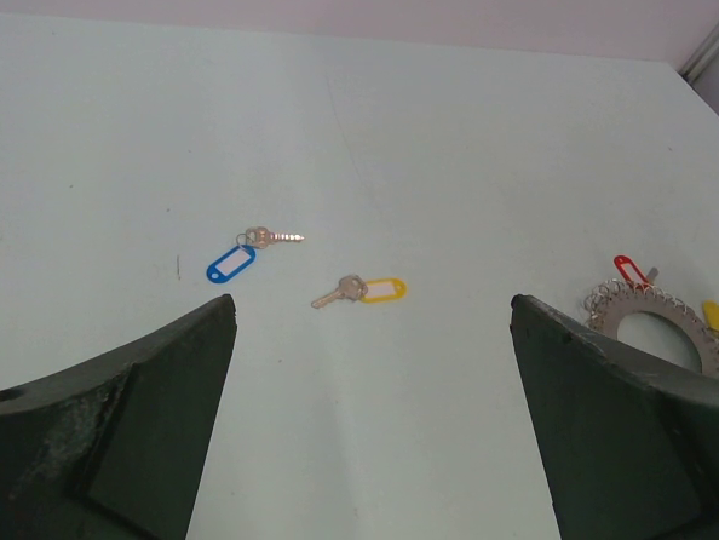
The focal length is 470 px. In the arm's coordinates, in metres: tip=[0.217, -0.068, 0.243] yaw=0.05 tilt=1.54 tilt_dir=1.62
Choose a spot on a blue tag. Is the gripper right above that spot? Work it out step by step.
Blue tag: at (240, 258)
Going straight down, the gripper lands at: (307, 480)
Offset right in the image: about -0.078 m
Offset up in the image: about 0.180 m
Image right, in the arm's axes = (cos(yaw), sin(yaw)) = (cos(0.05), sin(0.05)) = (0.999, 0.050)
Image up, in the arm's axes = (-sin(yaw), cos(yaw)) = (-0.050, 0.999)
Move = offset right * image right + offset up * image up = -0.078 * (0.999, 0.050) + 0.180 * (-0.050, 0.999) = (-0.087, 0.176) m
Target = tip + move = (0.217, -0.068) + (-0.087, 0.176) = (0.130, 0.108) m
Distance to move = sqrt((-0.087)^2 + 0.176^2) = 0.196 m
Lined up (within 0.02 m)? 0.196 >= 0.02, so no
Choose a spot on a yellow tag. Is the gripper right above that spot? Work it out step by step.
Yellow tag: at (390, 288)
Going straight down, the gripper lands at: (307, 480)
Offset right in the image: about 0.062 m
Offset up in the image: about 0.168 m
Image right, in the arm's axes = (cos(yaw), sin(yaw)) = (cos(0.05), sin(0.05)) = (0.999, 0.050)
Image up, in the arm's axes = (-sin(yaw), cos(yaw)) = (-0.050, 0.999)
Move = offset right * image right + offset up * image up = 0.062 * (0.999, 0.050) + 0.168 * (-0.050, 0.999) = (0.054, 0.171) m
Target = tip + move = (0.217, -0.068) + (0.054, 0.171) = (0.271, 0.103) m
Distance to move = sqrt(0.054^2 + 0.171^2) = 0.179 m
Lined up (within 0.02 m)? 0.179 >= 0.02, so no
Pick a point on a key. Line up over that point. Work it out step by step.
Key: at (352, 288)
Going straight down, the gripper lands at: (307, 480)
Offset right in the image: about 0.026 m
Offset up in the image: about 0.163 m
Image right, in the arm's axes = (cos(yaw), sin(yaw)) = (cos(0.05), sin(0.05)) = (0.999, 0.050)
Image up, in the arm's axes = (-sin(yaw), cos(yaw)) = (-0.050, 0.999)
Move = offset right * image right + offset up * image up = 0.026 * (0.999, 0.050) + 0.163 * (-0.050, 0.999) = (0.018, 0.164) m
Target = tip + move = (0.217, -0.068) + (0.018, 0.164) = (0.235, 0.096) m
Distance to move = sqrt(0.018^2 + 0.164^2) = 0.165 m
Lined up before moving (within 0.02 m)? 0.165 >= 0.02, so no
